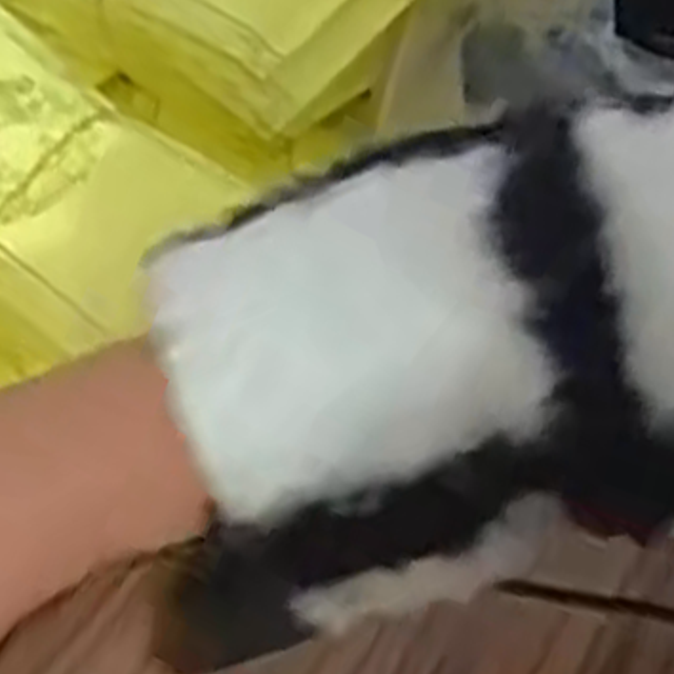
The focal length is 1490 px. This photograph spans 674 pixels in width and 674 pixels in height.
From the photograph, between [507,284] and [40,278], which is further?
[40,278]

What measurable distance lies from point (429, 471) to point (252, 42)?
26.6 centimetres

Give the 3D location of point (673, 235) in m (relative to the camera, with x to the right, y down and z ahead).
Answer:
(0.075, -0.023, 0.332)

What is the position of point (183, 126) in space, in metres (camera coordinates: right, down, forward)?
(-0.067, -0.092, 0.647)

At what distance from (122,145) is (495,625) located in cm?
20.5

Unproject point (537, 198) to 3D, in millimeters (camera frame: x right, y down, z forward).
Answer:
(46, -32, 342)

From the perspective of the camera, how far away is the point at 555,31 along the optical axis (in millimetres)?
545

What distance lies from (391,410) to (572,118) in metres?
0.081

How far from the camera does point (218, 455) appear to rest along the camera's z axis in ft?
1.119

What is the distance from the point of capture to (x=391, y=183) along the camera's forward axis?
367 millimetres

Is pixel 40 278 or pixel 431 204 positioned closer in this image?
pixel 431 204

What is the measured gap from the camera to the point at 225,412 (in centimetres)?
33.7

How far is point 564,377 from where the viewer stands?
1.091 ft

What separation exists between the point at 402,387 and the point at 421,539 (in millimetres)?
40

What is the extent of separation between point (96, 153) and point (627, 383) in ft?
0.795

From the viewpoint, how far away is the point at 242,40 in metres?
0.559

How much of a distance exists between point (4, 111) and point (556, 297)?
0.256m

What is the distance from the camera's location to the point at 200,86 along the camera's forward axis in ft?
1.954

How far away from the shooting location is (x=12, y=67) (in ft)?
1.748

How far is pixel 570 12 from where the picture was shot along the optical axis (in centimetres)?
54.4
